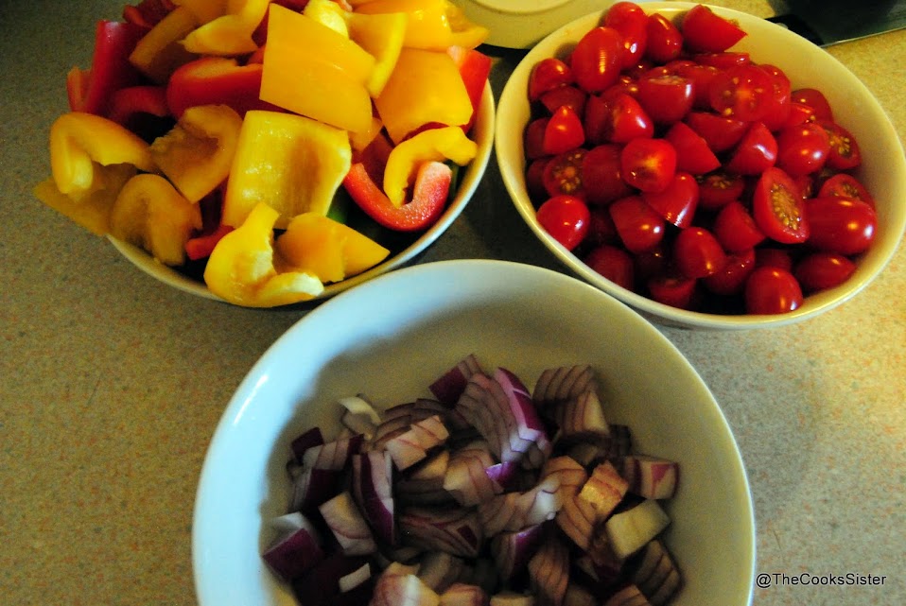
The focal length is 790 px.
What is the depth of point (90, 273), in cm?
36.9
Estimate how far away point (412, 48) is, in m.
0.317
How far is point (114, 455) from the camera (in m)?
0.324
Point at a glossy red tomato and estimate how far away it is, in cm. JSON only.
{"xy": [779, 208], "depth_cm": 32.3}
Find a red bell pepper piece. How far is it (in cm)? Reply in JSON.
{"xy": [217, 86], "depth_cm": 29.5}
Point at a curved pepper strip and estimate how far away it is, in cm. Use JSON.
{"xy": [255, 267], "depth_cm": 27.5}
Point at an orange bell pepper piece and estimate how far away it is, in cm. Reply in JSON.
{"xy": [286, 166], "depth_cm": 29.3}
